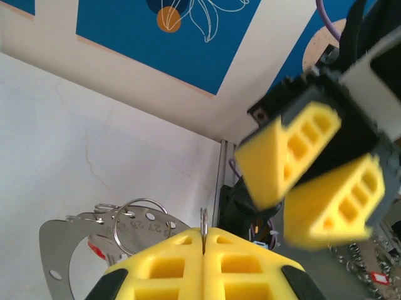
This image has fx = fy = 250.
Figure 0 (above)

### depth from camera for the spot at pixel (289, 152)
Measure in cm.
11.8 cm

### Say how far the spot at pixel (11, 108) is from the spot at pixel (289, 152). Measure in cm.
63.3 cm

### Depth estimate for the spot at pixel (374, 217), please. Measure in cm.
11.9 cm

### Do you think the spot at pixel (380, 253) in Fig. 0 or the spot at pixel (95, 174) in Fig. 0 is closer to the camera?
the spot at pixel (95, 174) in Fig. 0

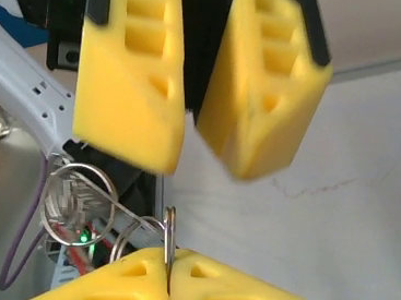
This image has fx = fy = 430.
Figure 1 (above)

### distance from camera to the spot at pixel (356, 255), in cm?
44.2 cm

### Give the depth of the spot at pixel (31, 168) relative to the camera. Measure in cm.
64.6 cm

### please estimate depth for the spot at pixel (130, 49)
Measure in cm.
10.5 cm

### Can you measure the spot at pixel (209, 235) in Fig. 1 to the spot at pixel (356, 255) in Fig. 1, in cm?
15.3 cm

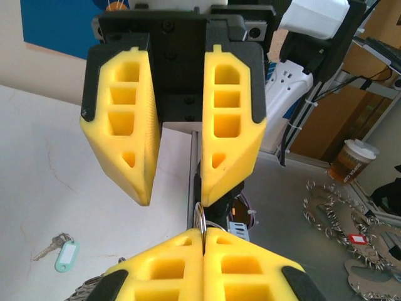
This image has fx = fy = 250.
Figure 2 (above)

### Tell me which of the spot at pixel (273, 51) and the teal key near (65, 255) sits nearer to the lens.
the teal key near (65, 255)

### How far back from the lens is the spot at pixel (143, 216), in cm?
46.5 cm

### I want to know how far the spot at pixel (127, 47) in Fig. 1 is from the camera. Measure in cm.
10.4 cm

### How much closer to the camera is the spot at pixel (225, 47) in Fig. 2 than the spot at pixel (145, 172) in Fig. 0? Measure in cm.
44.1 cm

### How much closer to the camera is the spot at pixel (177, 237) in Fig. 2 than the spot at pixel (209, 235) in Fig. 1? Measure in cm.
41.2 cm

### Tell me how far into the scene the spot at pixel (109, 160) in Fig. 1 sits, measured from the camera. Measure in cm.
41.1 cm

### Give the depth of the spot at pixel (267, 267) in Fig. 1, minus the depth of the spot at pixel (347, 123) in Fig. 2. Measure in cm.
-56.1 cm

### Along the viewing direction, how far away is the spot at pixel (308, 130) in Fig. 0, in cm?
12.6 cm

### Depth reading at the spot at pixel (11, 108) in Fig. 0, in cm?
54.0 cm

